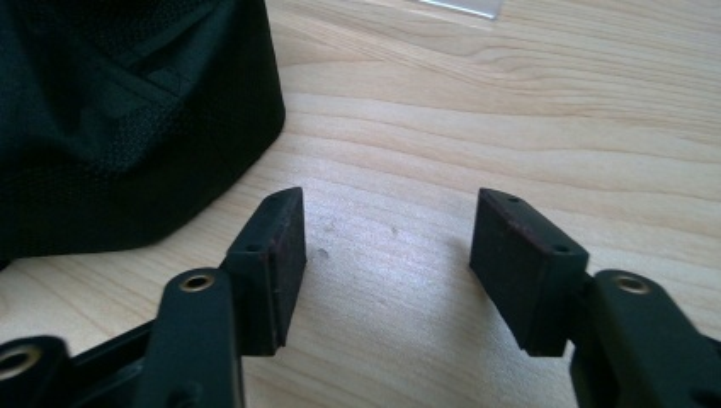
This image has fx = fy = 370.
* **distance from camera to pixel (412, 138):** 5.2 inches
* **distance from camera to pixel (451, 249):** 4.3 inches
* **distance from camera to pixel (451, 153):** 5.0 inches
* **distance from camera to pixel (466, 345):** 3.8 inches
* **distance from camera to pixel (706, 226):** 4.5 inches
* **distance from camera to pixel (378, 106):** 5.5 inches
